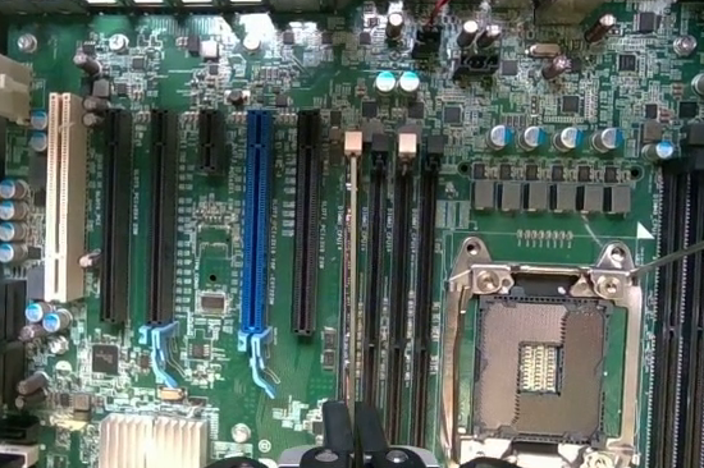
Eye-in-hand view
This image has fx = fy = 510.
[request] Can you tell whether the bare CPU socket is broader than 6 centimetres? (yes/no)
[reply] no
